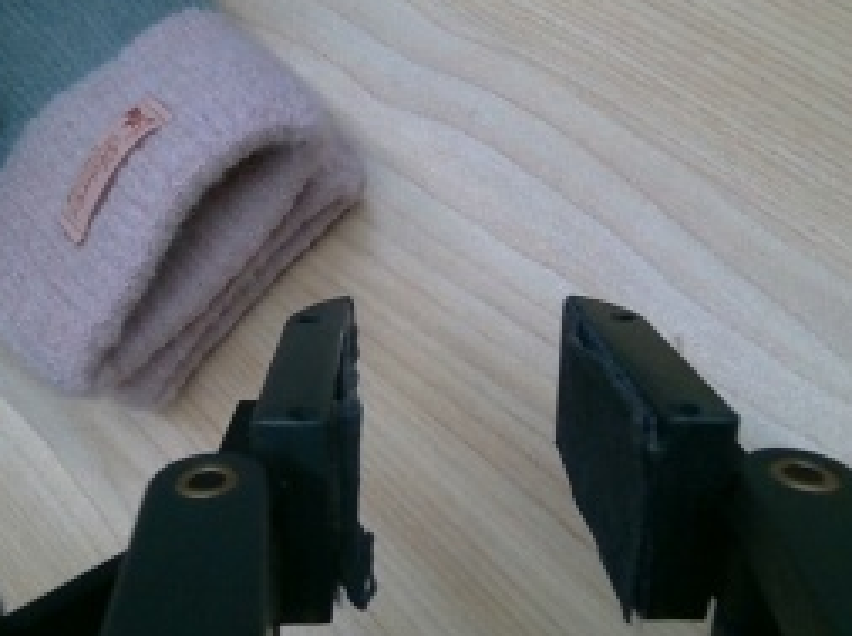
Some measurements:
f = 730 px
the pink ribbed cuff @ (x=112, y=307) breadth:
8.0 cm
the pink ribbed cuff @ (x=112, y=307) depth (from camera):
13.9 cm
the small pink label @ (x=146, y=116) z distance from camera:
14.6 cm
